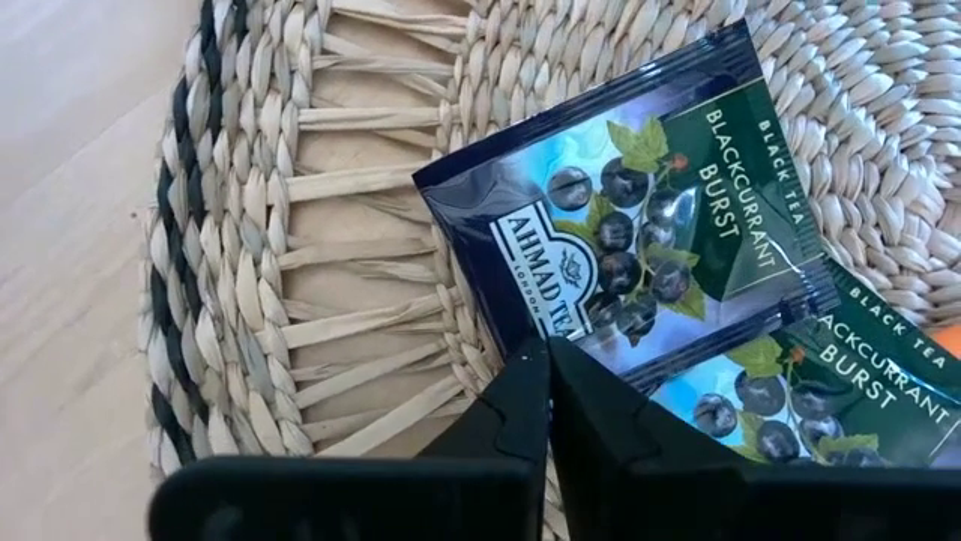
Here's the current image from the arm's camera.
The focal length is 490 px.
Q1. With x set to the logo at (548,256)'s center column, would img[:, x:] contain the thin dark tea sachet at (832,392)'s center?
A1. yes

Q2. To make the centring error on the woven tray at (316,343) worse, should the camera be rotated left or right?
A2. right

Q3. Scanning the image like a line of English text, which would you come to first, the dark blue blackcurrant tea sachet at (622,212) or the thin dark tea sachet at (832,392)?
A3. the dark blue blackcurrant tea sachet

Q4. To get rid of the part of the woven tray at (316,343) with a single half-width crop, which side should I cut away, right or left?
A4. left

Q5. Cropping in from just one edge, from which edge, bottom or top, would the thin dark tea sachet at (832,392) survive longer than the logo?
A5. top

